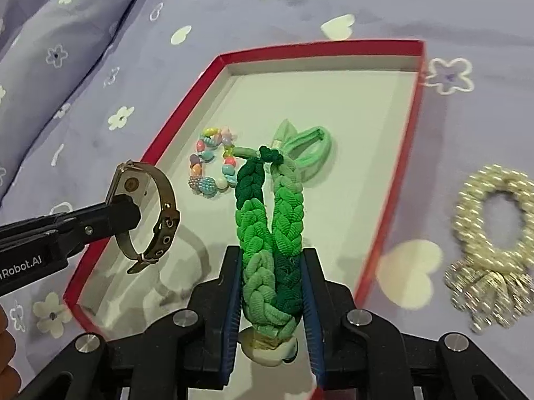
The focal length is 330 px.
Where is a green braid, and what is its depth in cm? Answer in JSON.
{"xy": [271, 254], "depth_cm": 11.9}
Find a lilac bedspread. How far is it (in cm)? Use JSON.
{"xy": [59, 64], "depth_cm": 49.5}
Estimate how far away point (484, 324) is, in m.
0.117
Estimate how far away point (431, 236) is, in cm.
15.7
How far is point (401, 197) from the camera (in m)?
0.180
